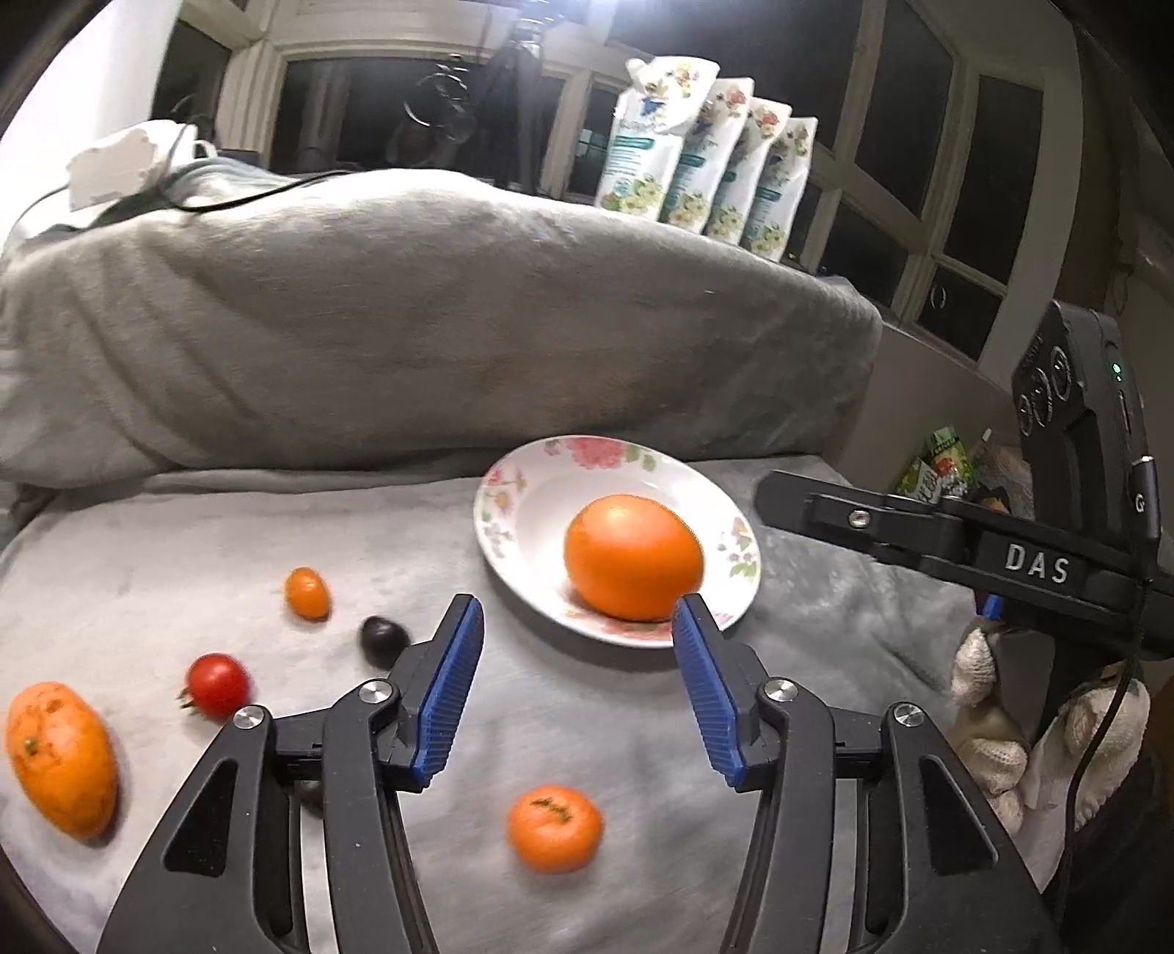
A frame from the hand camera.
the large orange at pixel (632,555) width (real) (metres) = 0.07
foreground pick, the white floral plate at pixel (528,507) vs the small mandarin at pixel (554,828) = small mandarin
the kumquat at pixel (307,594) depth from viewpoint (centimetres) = 20
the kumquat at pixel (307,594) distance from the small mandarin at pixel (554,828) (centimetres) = 16
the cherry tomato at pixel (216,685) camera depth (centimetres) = 14
